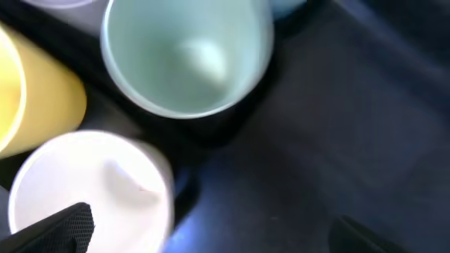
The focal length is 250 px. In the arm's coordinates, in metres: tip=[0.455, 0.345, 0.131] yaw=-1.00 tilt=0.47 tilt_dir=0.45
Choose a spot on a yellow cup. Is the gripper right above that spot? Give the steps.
Yellow cup: pixel (29, 100)
Going straight down, the gripper lands at: (203, 168)
Offset right in the image ~ -0.086 m
Offset up in the image ~ 0.045 m
Image right, in the arm's axes = (cos(yaw), sin(yaw)) = (cos(-1.00), sin(-1.00)) = (0.540, -0.841)
Image up, in the arm's axes = (-sin(yaw), cos(yaw)) = (0.841, 0.540)
Move = offset right * image right + offset up * image up = -0.086 * (0.540, -0.841) + 0.045 * (0.841, 0.540) = (-0.009, 0.097) m
New position = tip + move = (0.455, 0.345) + (-0.009, 0.097) = (0.446, 0.442) m
Length of the move = sqrt((-0.009)**2 + 0.097**2) = 0.097 m
Lined up (within 0.02 m)? 0.097 >= 0.02, so no
